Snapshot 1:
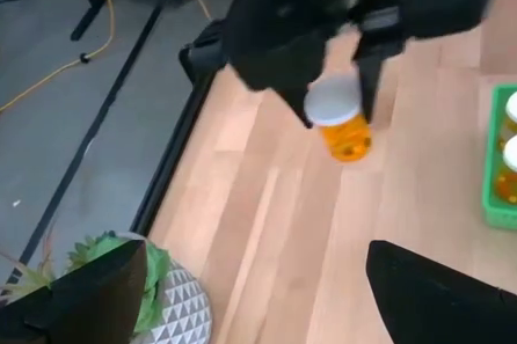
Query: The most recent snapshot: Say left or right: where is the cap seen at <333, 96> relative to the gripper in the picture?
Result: Right
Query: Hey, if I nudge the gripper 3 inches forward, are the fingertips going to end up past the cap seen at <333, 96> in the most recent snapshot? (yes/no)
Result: No
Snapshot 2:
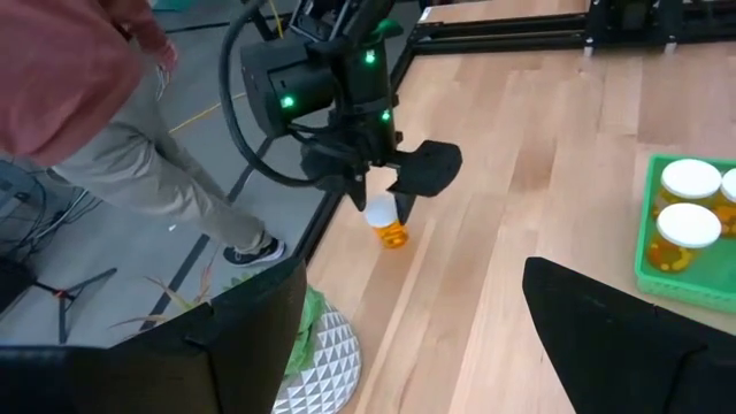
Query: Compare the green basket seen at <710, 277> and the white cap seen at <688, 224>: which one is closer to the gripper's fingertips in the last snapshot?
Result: The white cap
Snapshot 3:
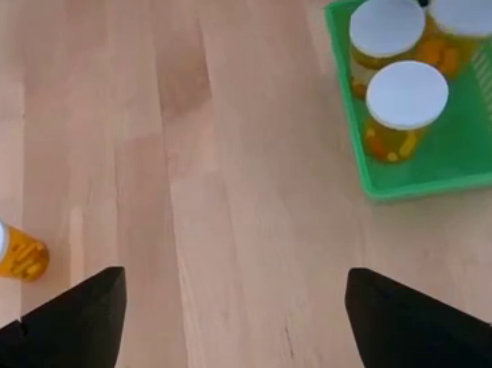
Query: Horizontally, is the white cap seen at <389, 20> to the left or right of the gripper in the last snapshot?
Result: Right
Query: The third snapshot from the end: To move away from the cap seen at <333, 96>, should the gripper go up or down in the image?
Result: Down
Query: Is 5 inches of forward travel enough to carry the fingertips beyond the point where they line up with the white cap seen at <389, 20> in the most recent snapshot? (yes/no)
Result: No
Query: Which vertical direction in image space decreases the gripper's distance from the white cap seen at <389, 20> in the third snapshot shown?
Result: Up
